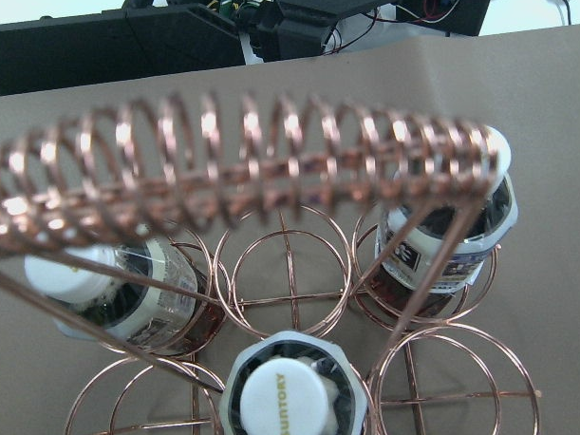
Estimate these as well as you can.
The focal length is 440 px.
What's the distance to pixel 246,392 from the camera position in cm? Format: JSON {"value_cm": 15.1}
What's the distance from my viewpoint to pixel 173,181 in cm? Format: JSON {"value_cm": 7.1}
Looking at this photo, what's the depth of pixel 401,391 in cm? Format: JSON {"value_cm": 34.6}
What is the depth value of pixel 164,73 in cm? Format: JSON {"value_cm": 51.4}
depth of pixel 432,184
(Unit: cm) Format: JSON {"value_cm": 6.9}
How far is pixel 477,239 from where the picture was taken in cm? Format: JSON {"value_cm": 20.1}
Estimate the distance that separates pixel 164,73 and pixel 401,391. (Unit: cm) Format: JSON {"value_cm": 41.8}
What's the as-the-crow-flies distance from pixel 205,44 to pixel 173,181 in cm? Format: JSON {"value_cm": 45.7}
